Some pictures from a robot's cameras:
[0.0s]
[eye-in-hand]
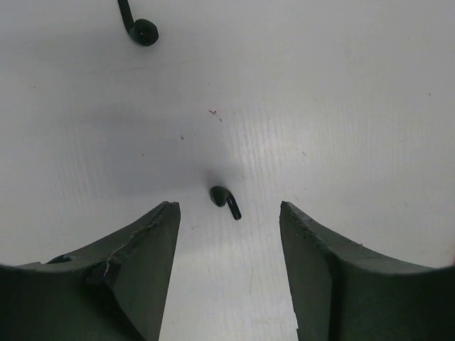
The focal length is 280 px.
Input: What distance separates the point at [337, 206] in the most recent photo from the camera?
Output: 22.1 centimetres
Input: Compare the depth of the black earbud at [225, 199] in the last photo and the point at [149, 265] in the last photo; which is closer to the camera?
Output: The point at [149, 265] in the last photo
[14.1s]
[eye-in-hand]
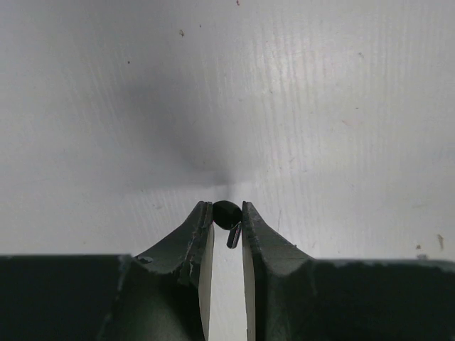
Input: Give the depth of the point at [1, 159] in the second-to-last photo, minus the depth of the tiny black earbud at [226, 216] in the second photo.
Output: 3.0 centimetres
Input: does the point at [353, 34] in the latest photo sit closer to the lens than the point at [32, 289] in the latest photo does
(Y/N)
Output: N
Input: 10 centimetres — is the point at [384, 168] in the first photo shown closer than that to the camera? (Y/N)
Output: N
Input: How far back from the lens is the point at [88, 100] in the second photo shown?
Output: 14.0 centimetres
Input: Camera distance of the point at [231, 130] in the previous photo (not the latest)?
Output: 19.7 centimetres
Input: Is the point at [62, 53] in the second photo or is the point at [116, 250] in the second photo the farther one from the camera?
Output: The point at [116, 250] in the second photo
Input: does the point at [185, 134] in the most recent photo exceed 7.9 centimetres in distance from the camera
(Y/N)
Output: Y
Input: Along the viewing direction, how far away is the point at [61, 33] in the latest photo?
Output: 12.7 centimetres
